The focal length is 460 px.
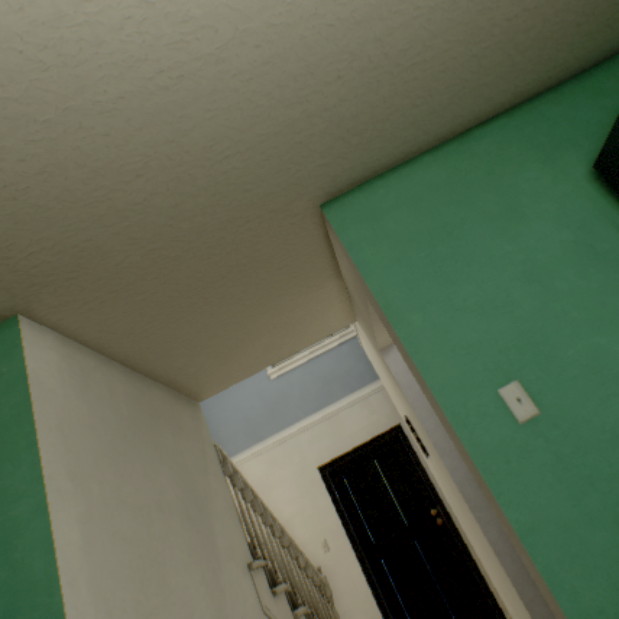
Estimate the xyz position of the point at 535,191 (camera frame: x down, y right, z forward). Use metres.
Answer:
(-0.49, 0.95, 1.86)

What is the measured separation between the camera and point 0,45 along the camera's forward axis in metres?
1.10

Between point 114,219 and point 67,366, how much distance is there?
28.7 inches

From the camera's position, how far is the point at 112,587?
1.62 meters

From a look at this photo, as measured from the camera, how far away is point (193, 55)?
129cm

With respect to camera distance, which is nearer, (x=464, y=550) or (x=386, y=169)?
(x=386, y=169)

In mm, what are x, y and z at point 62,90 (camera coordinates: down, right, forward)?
(-580, -646, 1232)

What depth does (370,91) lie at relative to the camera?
5.41ft

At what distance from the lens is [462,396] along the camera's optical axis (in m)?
1.62

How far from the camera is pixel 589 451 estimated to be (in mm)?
1467

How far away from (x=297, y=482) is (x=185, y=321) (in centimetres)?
378

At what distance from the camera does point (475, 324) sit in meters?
1.71

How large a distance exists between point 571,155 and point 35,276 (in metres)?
2.19

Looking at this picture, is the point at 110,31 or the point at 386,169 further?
the point at 386,169

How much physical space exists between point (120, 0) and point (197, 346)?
6.00ft

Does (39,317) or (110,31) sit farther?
(39,317)

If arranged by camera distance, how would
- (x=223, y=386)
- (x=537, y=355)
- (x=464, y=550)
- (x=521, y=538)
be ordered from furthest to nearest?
1. (x=464, y=550)
2. (x=223, y=386)
3. (x=537, y=355)
4. (x=521, y=538)

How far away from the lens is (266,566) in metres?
3.17

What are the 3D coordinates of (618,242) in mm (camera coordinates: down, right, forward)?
(-261, 1186, 1707)

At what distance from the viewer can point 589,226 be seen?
1.76 metres

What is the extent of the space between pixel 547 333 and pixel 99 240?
166cm

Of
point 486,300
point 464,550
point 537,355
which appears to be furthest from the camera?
point 464,550

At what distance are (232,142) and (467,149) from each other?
108cm
